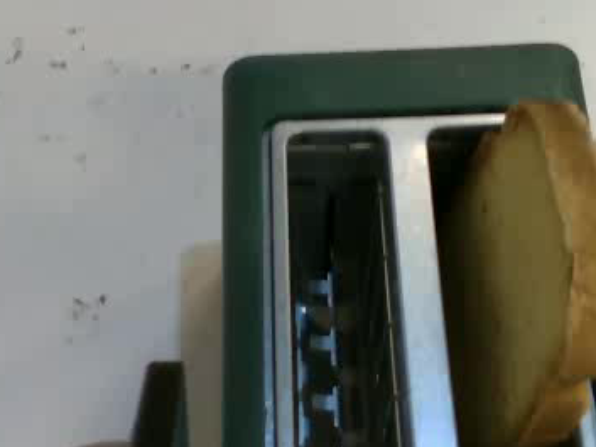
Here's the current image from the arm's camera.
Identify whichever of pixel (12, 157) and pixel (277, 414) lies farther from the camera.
pixel (12, 157)
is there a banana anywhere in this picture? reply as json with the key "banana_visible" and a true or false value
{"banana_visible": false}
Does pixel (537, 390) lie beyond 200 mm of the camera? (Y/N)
Y
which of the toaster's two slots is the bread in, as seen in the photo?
the right-hand slot
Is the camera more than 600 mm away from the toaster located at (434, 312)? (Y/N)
N
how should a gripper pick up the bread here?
pinch it lightly by the part that sticks up and lift slowly so it doesn't tear or get squashed.
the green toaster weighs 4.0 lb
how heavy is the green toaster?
the green toaster weighs 4.0 lb.
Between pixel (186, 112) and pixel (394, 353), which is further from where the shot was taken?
pixel (186, 112)
